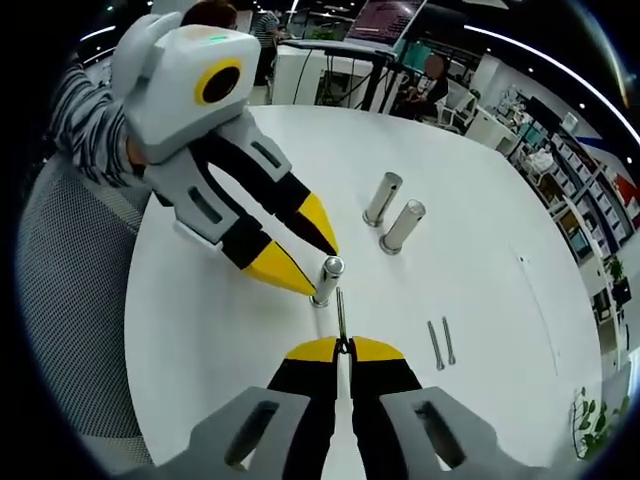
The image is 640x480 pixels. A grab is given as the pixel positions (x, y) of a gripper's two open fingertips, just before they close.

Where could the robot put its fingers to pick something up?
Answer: [[368, 200], [397, 197]]

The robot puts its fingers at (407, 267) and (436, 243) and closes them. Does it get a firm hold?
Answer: No

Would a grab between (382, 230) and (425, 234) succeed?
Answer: Yes

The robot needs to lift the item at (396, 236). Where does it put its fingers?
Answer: [[380, 210], [424, 243]]

